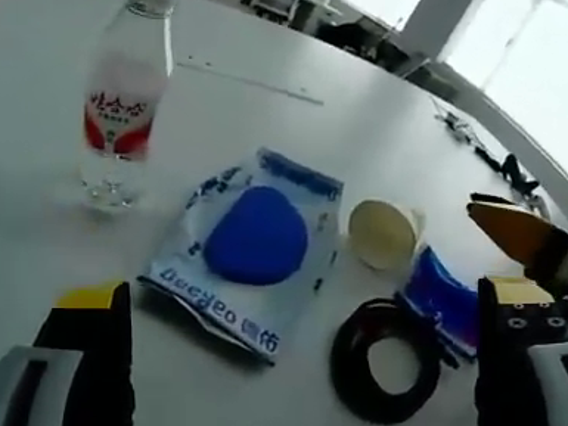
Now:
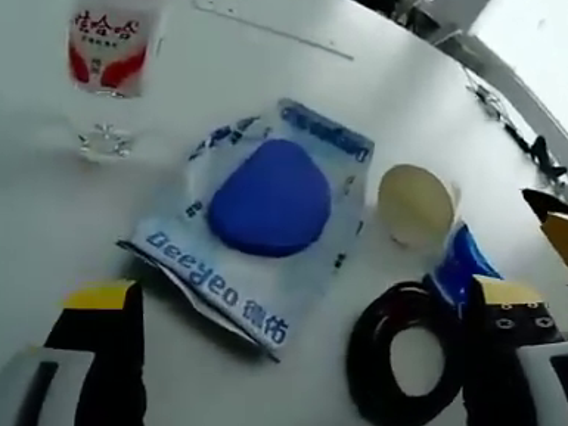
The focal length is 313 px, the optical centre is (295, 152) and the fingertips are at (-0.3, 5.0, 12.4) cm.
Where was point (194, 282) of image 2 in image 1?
[201, 306]
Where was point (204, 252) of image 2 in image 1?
[206, 283]
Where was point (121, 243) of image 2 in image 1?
[140, 278]
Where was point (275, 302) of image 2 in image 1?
[266, 320]
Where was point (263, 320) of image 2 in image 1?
[257, 334]
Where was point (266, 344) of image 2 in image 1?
[262, 352]
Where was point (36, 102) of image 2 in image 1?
[45, 159]
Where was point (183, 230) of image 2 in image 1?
[188, 266]
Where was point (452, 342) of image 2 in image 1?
[425, 348]
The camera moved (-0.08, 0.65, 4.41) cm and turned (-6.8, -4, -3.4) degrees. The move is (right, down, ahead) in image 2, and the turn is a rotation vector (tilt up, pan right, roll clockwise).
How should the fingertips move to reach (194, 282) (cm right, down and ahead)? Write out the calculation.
In image 1: (201, 306)
Lens distortion: too large to triangulate
Estimated depth: about 13.8 cm
Right of the camera: about -4.9 cm
Down from the camera: about 6.3 cm
Offset = (right, down, depth) - fingertips = (-4.9, 6.3, 13.8) - (-0.3, 5.0, 12.4) = (-4.6, 1.3, 1.4) cm
Would closing now pinch that exact spot? maybe
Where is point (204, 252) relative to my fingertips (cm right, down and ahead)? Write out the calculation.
In image 1: (206, 283)
Lens distortion: too large to triangulate
Estimated depth: about 16.7 cm
Right of the camera: about -5.2 cm
Down from the camera: about 5.7 cm
Offset = (right, down, depth) - fingertips = (-5.2, 5.7, 16.7) - (-0.3, 5.0, 12.4) = (-4.9, 0.7, 4.3) cm
Would closing now pinch that exact spot? no
